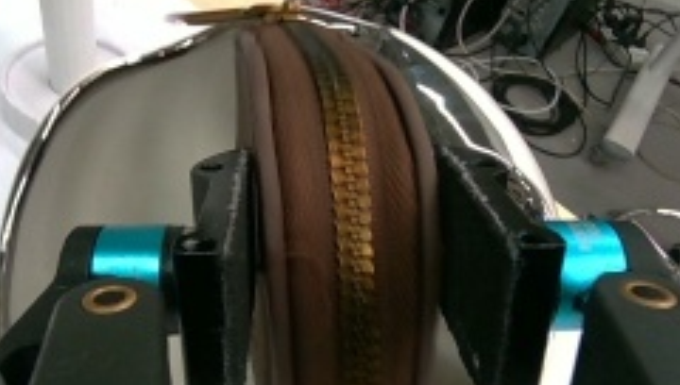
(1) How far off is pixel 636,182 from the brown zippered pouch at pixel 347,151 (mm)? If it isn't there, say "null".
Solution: 1479 mm
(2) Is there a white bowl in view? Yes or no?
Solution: yes
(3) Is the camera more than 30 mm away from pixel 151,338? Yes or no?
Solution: yes
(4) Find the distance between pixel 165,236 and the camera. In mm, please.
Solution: 88 mm
